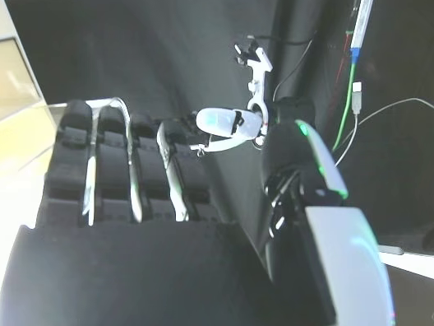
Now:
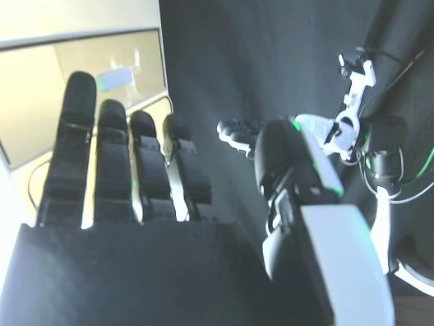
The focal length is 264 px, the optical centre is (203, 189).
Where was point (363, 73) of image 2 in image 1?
[258, 60]
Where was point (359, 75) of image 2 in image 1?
[255, 62]
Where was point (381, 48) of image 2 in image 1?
[288, 32]
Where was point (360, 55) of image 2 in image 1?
[251, 43]
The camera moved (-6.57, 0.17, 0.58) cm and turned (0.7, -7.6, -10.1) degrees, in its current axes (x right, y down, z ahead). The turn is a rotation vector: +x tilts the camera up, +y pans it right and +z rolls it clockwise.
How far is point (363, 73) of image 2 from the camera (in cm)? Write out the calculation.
Match in image 1: (258, 60)
Lens distortion: too large to triangulate
Depth by eye: about 37.0 cm
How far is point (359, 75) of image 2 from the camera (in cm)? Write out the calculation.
Match in image 1: (255, 62)
Lens distortion: too large to triangulate
Depth by eye: about 37.6 cm
